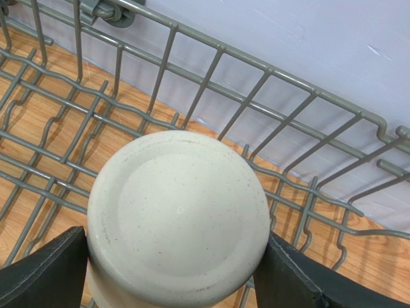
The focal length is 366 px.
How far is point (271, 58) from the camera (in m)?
0.210
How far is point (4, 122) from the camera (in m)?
0.254
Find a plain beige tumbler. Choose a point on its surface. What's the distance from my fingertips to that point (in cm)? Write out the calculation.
Where the fingertips would meet: pixel (165, 238), depth ~ 14.9 cm
Plain beige tumbler: pixel (177, 223), depth ~ 11.4 cm
Forward = object depth - fingertip depth = 11.4 - 14.9 = -3.5 cm
Right of the fingertips ~ 0.4 cm
Down from the fingertips ~ -0.9 cm
Distance = sqrt(forward**2 + right**2 + down**2) = sqrt((-3.5)**2 + 0.4**2 + (-0.9)**2) = 3.6 cm
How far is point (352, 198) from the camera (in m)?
0.284
